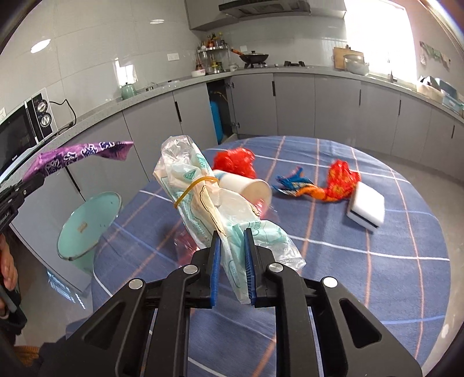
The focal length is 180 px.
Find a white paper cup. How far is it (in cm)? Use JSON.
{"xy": [255, 190], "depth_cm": 21.9}
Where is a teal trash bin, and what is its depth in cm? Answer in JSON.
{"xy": [87, 223], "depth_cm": 40.3}
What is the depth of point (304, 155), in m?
0.369
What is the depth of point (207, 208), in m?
0.125
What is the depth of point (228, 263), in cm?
11.2
